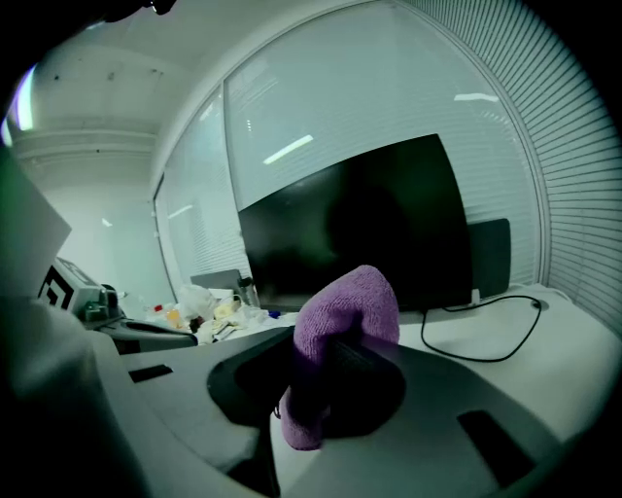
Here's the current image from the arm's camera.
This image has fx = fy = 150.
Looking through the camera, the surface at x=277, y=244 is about 41 cm away.
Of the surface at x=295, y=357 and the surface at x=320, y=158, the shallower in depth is the surface at x=295, y=357.
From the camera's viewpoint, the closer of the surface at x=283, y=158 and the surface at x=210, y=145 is the surface at x=283, y=158.
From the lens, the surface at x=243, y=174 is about 63 cm away.
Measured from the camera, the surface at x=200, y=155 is 77 cm away.
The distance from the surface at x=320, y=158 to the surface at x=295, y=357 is 55 cm.
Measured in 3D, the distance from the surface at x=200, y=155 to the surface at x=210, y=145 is 14 cm.
